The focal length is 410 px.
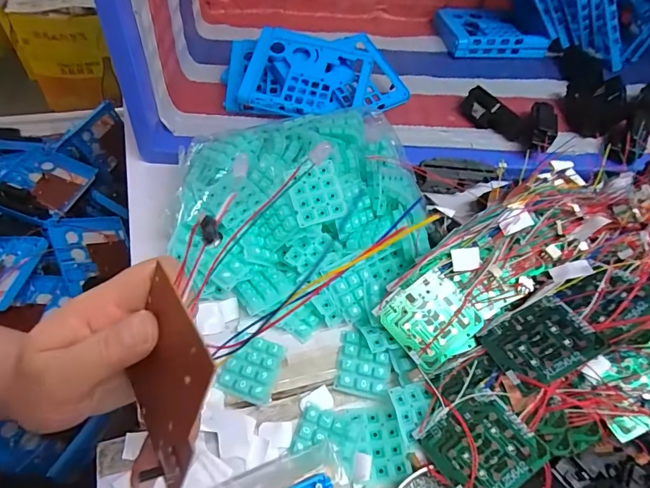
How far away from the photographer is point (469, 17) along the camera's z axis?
766 mm

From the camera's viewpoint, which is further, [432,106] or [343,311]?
[432,106]

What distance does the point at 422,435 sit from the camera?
34.8 centimetres

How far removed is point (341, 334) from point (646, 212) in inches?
11.63

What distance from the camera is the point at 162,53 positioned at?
0.50 m

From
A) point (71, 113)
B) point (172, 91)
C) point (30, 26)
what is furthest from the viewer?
point (30, 26)

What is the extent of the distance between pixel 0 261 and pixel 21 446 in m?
0.29

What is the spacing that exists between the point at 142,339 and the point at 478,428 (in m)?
0.28

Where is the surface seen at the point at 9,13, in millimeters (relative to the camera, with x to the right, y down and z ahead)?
(-938, -684, 1176)

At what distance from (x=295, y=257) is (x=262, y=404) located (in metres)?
0.14

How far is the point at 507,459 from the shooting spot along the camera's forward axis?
1.042ft

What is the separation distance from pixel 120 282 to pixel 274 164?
267mm

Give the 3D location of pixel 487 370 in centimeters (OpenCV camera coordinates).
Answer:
(13.9, 10.8, 36.3)

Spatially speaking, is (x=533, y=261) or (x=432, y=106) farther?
(x=432, y=106)

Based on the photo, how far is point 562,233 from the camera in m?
0.40

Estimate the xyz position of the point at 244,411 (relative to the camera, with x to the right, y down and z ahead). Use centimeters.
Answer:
(-7.2, 14.8, 36.4)

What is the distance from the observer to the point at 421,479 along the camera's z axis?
344 mm

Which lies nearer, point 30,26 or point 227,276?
point 227,276

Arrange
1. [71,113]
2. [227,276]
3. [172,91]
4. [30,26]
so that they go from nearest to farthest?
[227,276] → [172,91] → [71,113] → [30,26]

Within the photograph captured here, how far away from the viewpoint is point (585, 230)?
0.40 m

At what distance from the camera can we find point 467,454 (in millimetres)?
329

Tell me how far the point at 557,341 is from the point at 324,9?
69.5cm

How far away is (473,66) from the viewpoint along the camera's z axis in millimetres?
736
